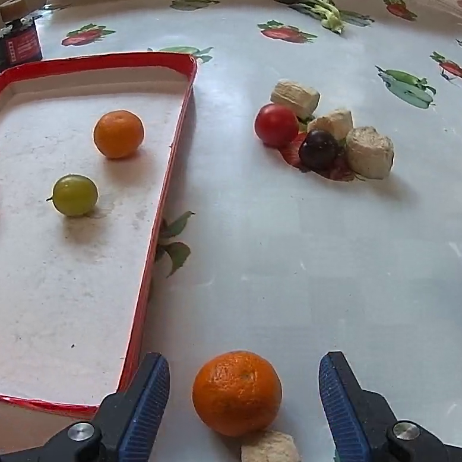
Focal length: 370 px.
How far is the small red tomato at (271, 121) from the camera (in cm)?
26.3
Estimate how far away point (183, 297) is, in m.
0.186
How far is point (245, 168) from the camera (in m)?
0.245
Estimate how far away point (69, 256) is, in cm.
19.2
